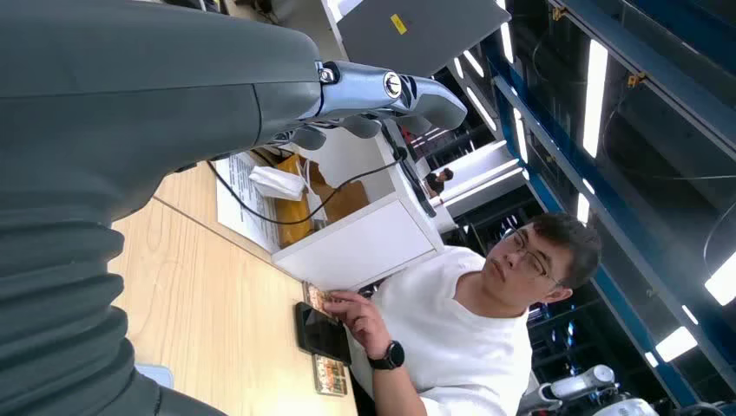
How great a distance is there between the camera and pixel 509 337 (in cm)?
73.1

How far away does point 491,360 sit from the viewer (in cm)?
71.8

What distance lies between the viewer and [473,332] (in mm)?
743
